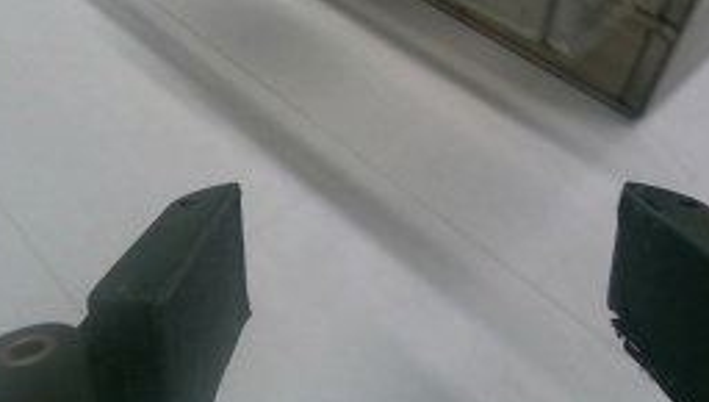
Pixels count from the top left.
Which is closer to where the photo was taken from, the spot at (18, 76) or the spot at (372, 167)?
The spot at (372, 167).
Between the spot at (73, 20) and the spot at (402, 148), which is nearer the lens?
The spot at (402, 148).
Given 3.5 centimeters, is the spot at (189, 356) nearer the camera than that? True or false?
False.
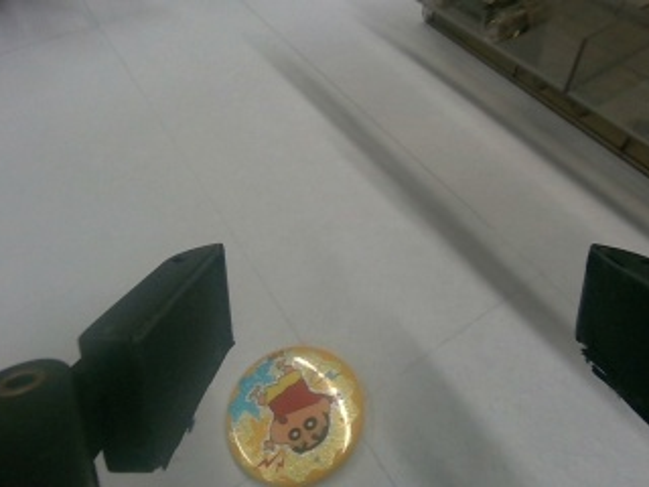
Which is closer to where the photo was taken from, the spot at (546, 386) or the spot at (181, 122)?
The spot at (546, 386).
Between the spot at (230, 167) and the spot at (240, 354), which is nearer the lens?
The spot at (240, 354).
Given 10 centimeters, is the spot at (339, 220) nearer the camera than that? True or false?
False.
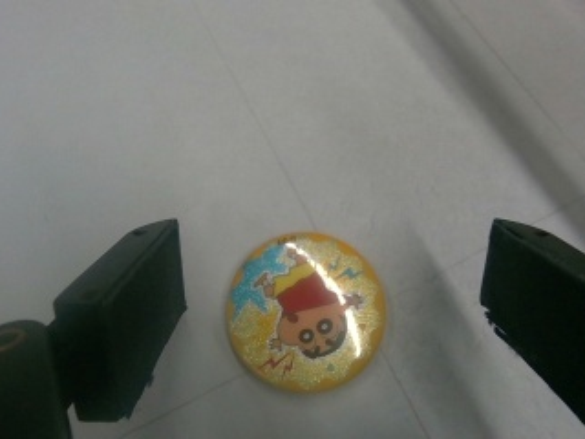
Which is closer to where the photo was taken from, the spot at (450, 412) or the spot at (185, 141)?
The spot at (450, 412).
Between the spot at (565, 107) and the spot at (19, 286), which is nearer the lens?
The spot at (19, 286).
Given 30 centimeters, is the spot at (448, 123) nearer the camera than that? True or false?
True.
